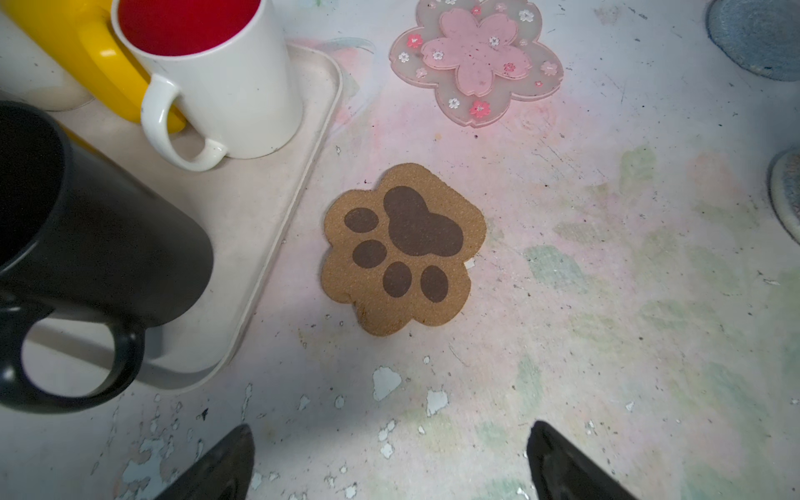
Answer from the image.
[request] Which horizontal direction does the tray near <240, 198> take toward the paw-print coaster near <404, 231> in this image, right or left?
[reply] right
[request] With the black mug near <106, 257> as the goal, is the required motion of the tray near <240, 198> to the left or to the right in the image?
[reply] left
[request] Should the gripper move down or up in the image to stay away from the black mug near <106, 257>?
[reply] down
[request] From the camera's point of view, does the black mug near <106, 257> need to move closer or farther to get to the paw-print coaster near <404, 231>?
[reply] farther
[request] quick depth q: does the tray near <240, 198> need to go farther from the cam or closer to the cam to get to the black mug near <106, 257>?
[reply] closer
